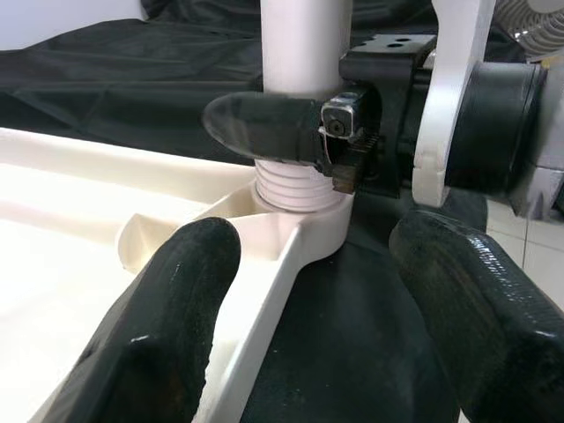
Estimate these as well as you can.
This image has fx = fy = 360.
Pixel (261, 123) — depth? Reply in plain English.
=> Roughly 14.6 cm.
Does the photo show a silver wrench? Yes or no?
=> no
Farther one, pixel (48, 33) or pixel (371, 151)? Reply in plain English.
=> I'd go with pixel (48, 33).
